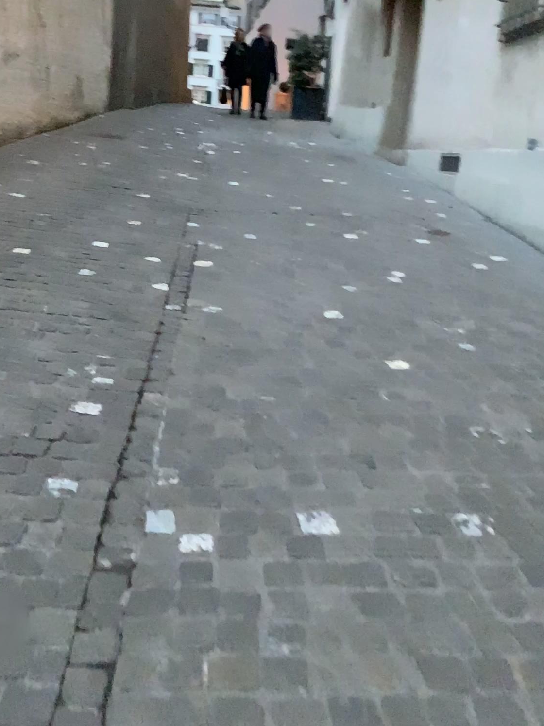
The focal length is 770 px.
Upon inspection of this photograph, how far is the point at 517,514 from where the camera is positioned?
227 centimetres

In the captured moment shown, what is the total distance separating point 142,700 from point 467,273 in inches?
144

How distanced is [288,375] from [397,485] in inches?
33.7

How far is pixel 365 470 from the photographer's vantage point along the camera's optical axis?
2443 mm

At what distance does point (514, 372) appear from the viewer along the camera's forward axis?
10.8 ft

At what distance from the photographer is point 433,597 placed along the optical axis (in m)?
1.90

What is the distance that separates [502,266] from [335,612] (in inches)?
141

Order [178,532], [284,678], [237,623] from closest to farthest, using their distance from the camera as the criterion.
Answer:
[284,678], [237,623], [178,532]

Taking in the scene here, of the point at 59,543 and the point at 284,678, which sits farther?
the point at 59,543

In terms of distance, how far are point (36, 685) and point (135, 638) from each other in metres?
0.23

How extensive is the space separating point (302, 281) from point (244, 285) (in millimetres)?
353

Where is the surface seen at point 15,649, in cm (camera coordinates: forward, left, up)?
(164, 54, -60)

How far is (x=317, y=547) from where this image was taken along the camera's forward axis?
6.75 ft

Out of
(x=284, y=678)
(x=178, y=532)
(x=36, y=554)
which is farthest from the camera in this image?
(x=178, y=532)

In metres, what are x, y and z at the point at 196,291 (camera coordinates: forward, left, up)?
(4.02, 0.39, 0.37)

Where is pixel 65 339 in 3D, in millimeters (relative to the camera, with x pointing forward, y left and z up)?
(3241, 871, 100)

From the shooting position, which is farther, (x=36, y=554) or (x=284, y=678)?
(x=36, y=554)

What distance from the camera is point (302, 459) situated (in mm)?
2487

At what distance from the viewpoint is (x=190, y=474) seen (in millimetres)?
2372

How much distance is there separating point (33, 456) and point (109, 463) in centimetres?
23

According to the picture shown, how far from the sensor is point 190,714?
1527 millimetres

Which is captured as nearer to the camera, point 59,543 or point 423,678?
point 423,678

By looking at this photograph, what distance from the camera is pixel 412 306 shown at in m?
4.04
